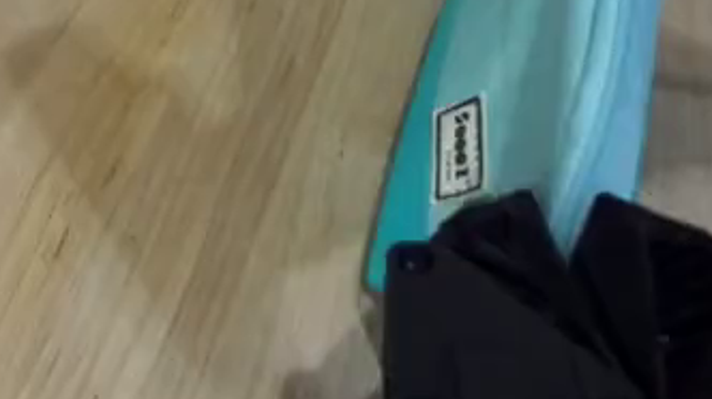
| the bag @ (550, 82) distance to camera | 21 cm. |
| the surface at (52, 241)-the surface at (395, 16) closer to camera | The surface at (52, 241). |
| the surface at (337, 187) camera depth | 27 cm. |
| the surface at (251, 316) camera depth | 24 cm. |
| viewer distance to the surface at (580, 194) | 20 cm. |
